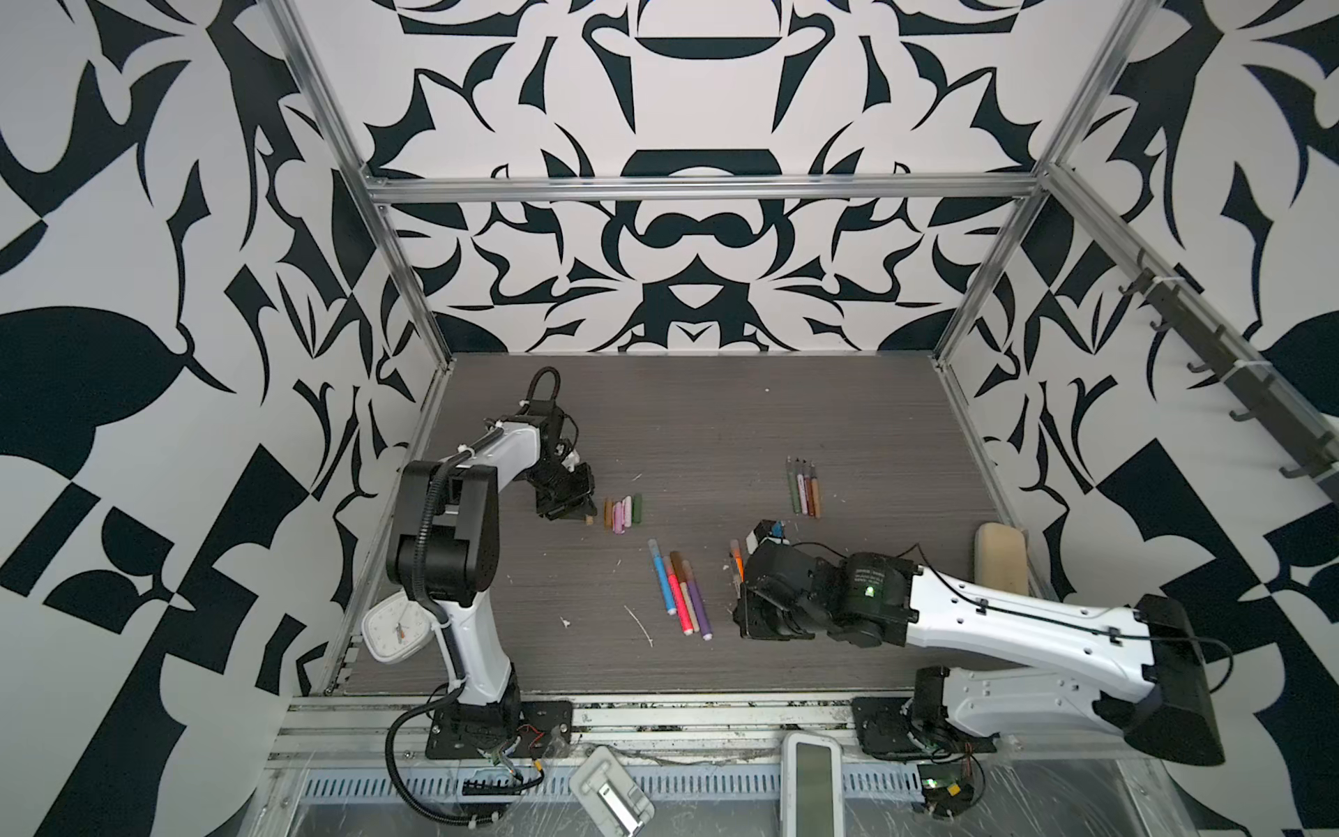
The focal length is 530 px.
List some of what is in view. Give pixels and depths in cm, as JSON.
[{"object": "brown capped cream pen", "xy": [676, 560], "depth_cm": 90.8}, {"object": "pink fountain pen", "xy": [800, 479], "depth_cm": 101.0}, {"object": "green fountain pen", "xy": [791, 477], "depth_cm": 101.8}, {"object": "brown pen with pink cap", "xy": [809, 478], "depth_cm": 101.5}, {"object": "white rectangular tablet device", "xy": [810, 766], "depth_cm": 68.7}, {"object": "small circuit board", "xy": [942, 785], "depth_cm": 71.9}]
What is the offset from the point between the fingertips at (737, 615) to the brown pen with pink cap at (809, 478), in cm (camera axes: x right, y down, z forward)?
17.2, -15.5, 27.5
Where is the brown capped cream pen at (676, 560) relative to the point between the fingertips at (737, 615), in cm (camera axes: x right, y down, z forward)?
-8.3, -2.9, 16.8
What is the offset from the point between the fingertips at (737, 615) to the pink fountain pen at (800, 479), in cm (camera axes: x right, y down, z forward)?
15.3, -15.4, 27.0
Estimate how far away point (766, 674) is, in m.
0.80
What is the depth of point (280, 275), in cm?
76.0
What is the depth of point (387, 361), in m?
1.06
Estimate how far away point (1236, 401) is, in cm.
60.1
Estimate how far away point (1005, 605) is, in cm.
47.1
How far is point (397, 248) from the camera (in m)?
1.03
